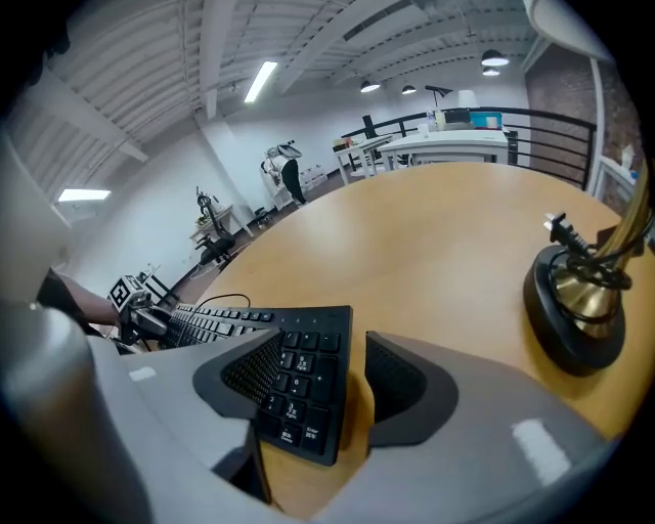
Operator: Compute the depth of the keyboard near (297, 378) in camera coordinates. It may not be in the frame, in which case answer "None".
Robot: The estimated depth of the keyboard near (297, 378) from the camera is 4.2 inches.
Operator: In this picture, how far from the camera is point (404, 163)?
Robot: The range from the camera to point (404, 163) is 92.5 inches.
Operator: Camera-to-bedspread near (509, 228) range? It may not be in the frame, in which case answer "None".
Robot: None
